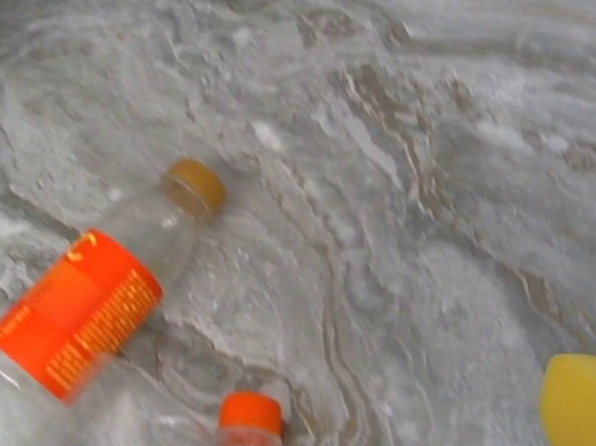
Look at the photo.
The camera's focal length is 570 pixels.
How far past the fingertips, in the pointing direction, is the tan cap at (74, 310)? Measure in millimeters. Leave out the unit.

157

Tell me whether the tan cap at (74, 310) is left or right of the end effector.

left

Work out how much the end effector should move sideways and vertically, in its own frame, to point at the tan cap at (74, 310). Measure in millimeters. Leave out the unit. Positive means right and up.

(-92, -111)

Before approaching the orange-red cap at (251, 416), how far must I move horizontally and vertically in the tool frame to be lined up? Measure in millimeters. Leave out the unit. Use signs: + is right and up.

(-3, -143)

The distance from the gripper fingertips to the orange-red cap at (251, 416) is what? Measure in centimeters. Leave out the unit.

18.6

